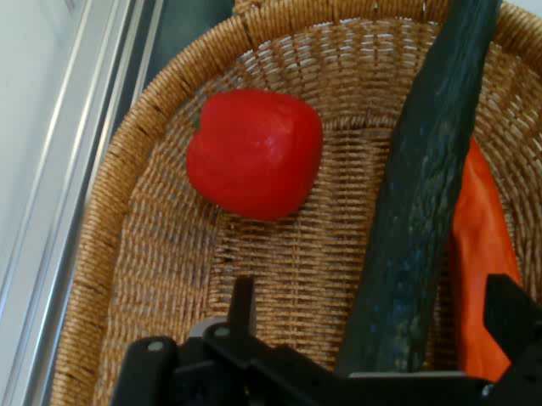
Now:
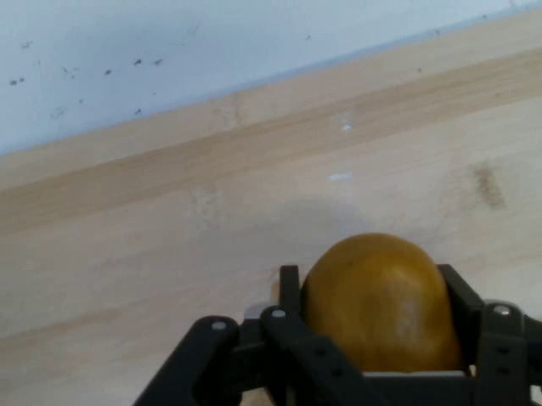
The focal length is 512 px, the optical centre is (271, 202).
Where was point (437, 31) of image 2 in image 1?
out of view
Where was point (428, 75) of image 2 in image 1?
out of view
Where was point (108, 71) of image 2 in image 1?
out of view
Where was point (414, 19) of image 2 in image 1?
out of view
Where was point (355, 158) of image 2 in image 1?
out of view
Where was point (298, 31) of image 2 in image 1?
out of view
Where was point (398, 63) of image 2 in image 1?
out of view
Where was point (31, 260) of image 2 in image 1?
out of view
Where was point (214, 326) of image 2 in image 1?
on the gripper
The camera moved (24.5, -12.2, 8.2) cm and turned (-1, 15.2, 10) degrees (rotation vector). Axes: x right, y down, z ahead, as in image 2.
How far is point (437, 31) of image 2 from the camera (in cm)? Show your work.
In image 1: out of view, so can't triangulate
Depth by eye: about 28.1 cm
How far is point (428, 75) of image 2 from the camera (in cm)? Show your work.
In image 1: out of view, so can't triangulate
Depth by eye: about 25.5 cm
